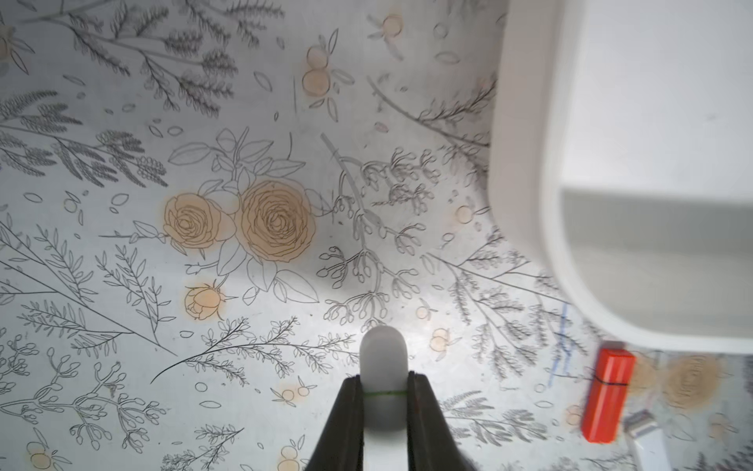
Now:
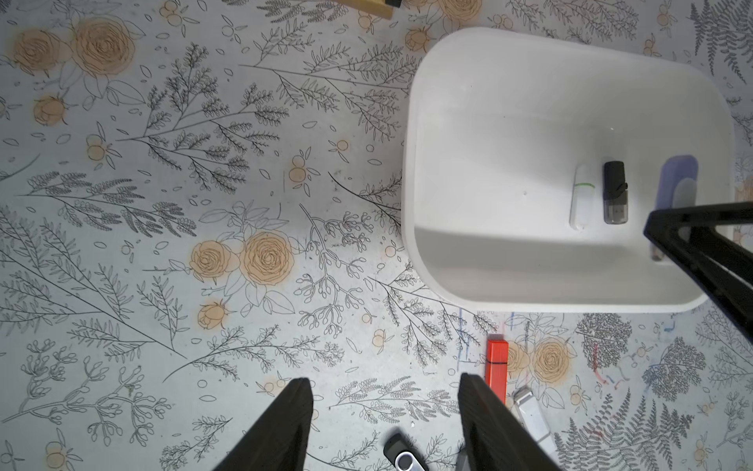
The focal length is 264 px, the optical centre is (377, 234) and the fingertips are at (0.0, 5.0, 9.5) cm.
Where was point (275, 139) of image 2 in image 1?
[277, 15]
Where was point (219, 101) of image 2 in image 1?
out of view
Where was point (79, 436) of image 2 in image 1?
[62, 438]
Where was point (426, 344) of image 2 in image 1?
[507, 350]
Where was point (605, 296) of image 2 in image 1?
out of view
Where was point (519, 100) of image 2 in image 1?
out of view
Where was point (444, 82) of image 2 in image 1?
out of view
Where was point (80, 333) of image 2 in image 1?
[35, 319]
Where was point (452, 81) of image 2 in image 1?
out of view
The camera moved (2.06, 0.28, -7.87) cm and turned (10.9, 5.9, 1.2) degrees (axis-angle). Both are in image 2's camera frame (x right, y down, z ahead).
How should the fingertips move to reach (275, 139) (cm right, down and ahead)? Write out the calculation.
Match in image 1: (277, 15)
Lens distortion: small
With the camera's turn undone = (277, 15) rotated by (-10.9, -5.9, -1.2) degrees = (256, 84)
Parallax in y = 84 - 139 = -55 px
Pixels from centre = 84 - 234 = -150 px
Depth = (focal length * move down - pixels from centre * move ahead) / parallax = (264 * 0.28 - (-150) * (-7.87)) / (-55) = (73.92 - 1180.5) / (-55) = -1106.58 / (-55) = 20.1 cm
Right of the camera: about -7.8 cm
Down from the camera: about -6.8 cm
From the fingertips = (right, down, depth) - fingertips = (-7.8, -6.8, 20.1) - (0.0, 5.0, 9.5) = (-7.8, -11.8, 10.6) cm
If I closed now, would that point be between the fingertips? no
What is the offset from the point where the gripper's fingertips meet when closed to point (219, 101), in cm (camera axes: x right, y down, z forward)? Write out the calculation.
Match in image 1: out of view, so can't triangulate
Depth: about 19.9 cm
Right of the camera: about -12.0 cm
Down from the camera: about -9.4 cm
From the fingertips = (right, down, depth) - fingertips = (-12.0, -9.4, 19.9) - (0.0, 5.0, 9.5) = (-12.0, -14.4, 10.4) cm
If I closed now, would that point be between the fingertips? no
